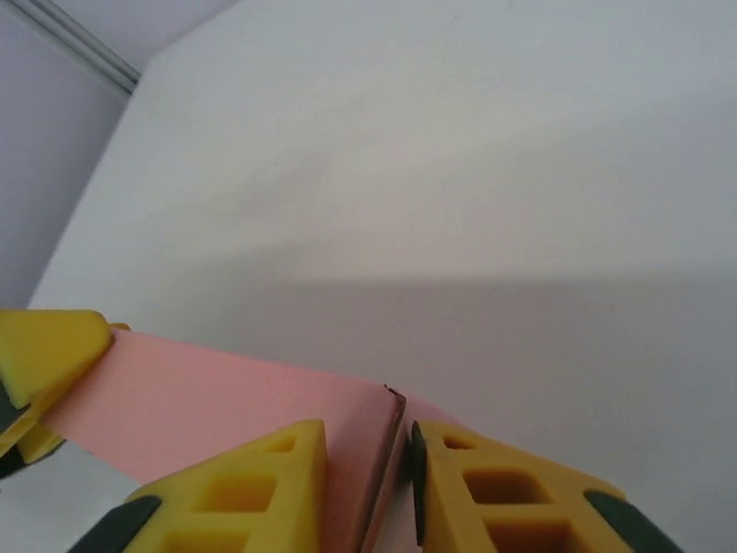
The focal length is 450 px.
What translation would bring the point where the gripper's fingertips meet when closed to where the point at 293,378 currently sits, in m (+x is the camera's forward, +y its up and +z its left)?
(0.016, 0.011, 0.020)

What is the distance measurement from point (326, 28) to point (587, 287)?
1.096ft

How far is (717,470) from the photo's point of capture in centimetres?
13.0

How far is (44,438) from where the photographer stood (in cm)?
14.4

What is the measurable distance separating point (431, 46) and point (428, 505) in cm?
29.2

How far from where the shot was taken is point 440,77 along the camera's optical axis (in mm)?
276

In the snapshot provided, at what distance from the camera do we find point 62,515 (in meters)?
0.299

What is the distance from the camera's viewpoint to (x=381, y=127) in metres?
0.288

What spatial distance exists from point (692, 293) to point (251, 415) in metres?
0.149

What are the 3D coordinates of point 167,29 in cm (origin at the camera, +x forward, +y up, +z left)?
(63.1, 34.9, 28.8)

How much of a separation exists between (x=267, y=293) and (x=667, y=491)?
218 mm

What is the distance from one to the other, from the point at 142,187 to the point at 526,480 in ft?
1.619

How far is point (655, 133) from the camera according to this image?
0.184 m

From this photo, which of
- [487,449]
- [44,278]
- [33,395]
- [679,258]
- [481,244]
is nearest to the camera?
[487,449]

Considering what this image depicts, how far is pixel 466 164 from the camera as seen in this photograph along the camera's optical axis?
0.234 metres

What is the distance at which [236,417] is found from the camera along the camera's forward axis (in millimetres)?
113

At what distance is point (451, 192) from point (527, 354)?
3.72 inches

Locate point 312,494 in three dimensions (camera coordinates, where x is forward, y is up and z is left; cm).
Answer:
(7.5, -3.7, 1.0)

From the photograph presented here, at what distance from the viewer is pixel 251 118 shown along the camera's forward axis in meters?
0.397

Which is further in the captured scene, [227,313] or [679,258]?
[227,313]

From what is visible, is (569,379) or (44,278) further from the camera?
(44,278)

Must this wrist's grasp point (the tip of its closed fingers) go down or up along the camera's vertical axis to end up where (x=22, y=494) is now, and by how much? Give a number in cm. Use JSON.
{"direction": "down", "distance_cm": 13.1}

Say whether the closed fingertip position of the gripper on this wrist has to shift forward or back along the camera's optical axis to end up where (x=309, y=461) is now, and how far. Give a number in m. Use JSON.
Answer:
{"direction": "back", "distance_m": 0.019}

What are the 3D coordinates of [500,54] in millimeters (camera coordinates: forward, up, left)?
(256, 127, -74)

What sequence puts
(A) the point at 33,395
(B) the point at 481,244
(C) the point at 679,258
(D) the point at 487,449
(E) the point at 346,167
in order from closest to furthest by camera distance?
(D) the point at 487,449, (A) the point at 33,395, (C) the point at 679,258, (B) the point at 481,244, (E) the point at 346,167

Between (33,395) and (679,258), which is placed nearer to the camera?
(33,395)

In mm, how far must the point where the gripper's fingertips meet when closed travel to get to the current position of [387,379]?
113
